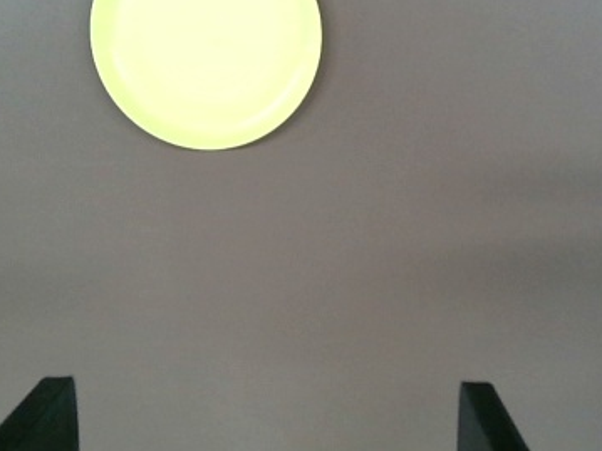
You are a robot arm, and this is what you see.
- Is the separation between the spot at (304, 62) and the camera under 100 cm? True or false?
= true
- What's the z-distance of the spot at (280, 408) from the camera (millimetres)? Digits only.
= 632
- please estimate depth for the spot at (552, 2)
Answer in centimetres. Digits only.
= 51.7
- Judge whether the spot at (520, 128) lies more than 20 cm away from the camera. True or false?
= true
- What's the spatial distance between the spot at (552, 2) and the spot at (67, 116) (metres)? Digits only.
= 0.419
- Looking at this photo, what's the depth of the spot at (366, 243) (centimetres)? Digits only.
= 58.2
